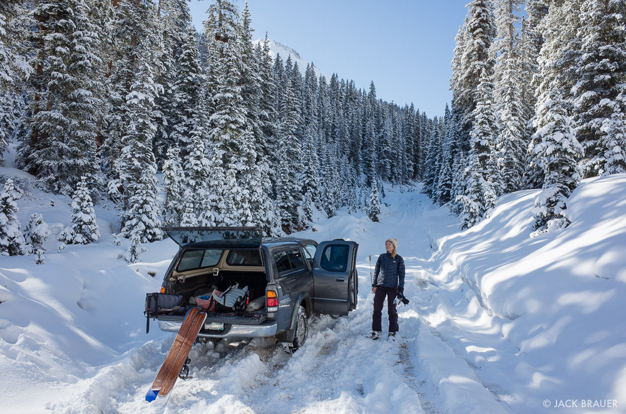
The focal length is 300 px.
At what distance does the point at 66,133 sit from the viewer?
720 inches

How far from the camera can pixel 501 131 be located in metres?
23.2

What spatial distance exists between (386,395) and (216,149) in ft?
63.2

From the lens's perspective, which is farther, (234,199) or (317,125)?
(317,125)

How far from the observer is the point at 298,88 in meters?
71.2

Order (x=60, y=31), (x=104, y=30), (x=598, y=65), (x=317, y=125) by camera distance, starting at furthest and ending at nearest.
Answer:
(x=317, y=125), (x=104, y=30), (x=60, y=31), (x=598, y=65)

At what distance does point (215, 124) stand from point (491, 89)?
21544 mm

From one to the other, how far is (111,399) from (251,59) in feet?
94.3

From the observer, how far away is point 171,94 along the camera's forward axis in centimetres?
2930

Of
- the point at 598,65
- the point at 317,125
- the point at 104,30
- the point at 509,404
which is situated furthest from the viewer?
the point at 317,125

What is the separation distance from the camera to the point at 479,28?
26281mm

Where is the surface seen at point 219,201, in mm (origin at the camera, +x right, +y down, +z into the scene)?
(-5860, -372, 18750)

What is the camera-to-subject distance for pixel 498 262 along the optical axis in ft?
27.7

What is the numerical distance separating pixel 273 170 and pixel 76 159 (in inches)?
576

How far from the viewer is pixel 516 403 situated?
378 cm

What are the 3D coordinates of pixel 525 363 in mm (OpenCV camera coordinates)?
(3089, 2279, 4352)

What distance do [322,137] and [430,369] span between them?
198 feet

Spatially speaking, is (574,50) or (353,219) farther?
(353,219)

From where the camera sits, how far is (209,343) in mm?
5578

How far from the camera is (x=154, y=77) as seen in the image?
73.1ft

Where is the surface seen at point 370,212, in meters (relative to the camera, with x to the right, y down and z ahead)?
(7.37, 0.68, 38.12)

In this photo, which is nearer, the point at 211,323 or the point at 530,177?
the point at 211,323

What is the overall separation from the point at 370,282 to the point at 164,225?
13.1 metres
